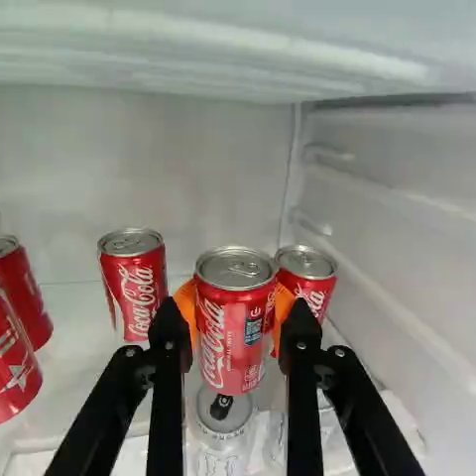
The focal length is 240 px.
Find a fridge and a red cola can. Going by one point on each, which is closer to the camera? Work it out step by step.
Fridge: pixel (17, 156), depth ≈ 27.8 cm
Red cola can: pixel (305, 270), depth ≈ 19.9 cm
Compare the depths: 19.9 < 27.8
Closer to the camera: red cola can
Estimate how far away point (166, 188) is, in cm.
33.0
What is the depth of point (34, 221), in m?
0.314
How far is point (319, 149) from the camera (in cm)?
29.4
